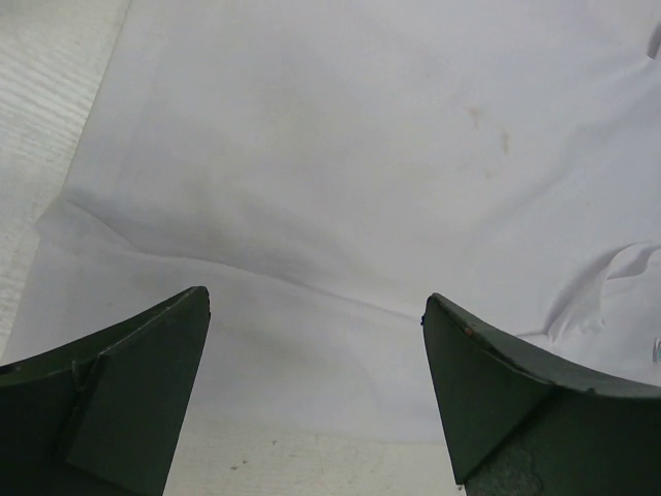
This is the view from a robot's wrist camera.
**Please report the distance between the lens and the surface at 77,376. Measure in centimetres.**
roughly 7.3cm

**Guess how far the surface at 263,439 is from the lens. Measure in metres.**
roughly 0.242m

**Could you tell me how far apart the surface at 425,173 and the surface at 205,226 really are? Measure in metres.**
roughly 0.141m

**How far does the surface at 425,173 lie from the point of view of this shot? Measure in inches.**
roughly 10.3in

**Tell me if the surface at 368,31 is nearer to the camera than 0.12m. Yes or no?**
no

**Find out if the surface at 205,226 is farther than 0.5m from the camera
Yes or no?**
no

